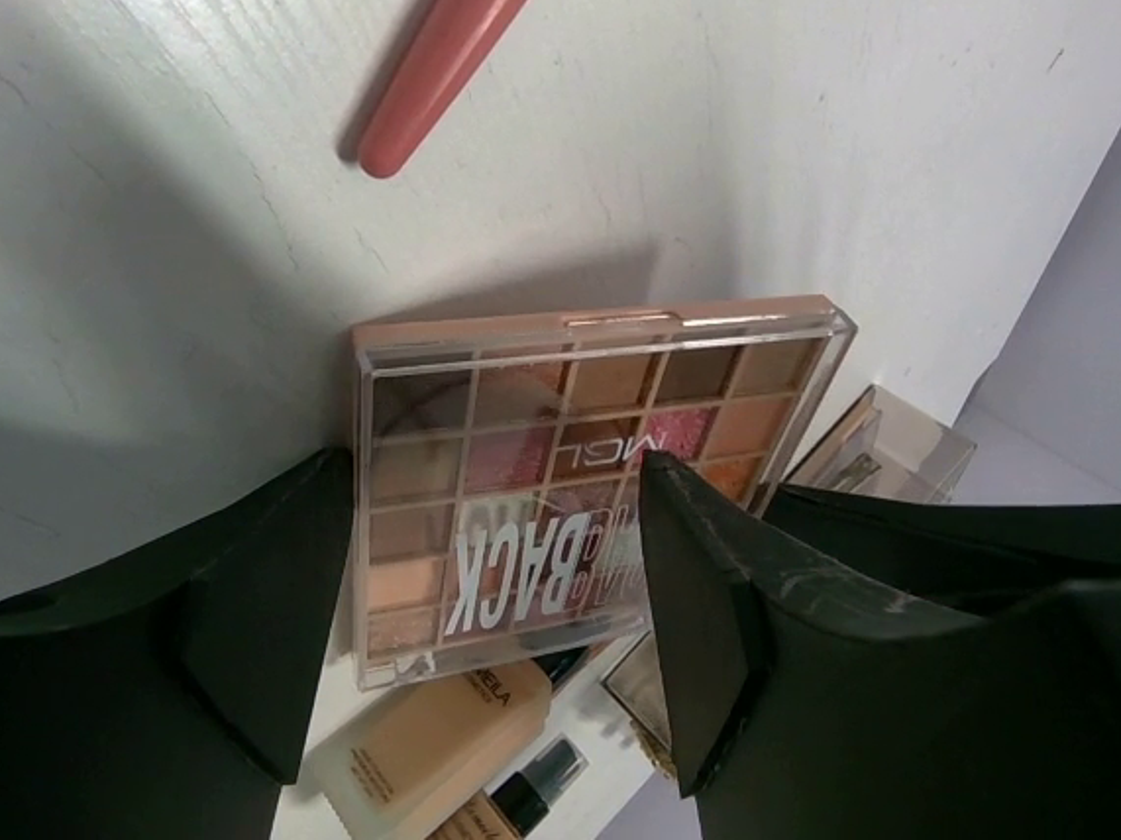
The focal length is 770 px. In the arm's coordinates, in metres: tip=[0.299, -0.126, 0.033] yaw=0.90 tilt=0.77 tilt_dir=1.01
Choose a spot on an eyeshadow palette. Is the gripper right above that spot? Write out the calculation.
Eyeshadow palette: at (505, 428)
Where the gripper would land: (481, 454)
Gap right in the image ≈ 0.005 m
Gap up in the image ≈ 0.005 m
Image right, in the arm's axes = (cos(yaw), sin(yaw)) = (cos(0.90), sin(0.90)) = (0.622, 0.783)
Image up, in the arm's axes = (-sin(yaw), cos(yaw)) = (-0.783, 0.622)
Move = gap right * image right + gap up * image up = 0.005 * (0.622, 0.783) + 0.005 * (-0.783, 0.622) = (-0.001, 0.007) m
Target = tip + move = (0.299, -0.126) + (-0.001, 0.007) = (0.298, -0.119) m
Length of the move = sqrt((-0.001)^2 + 0.007^2) = 0.007 m
Lined up (within 0.02 m)? 0.007 < 0.02, so yes
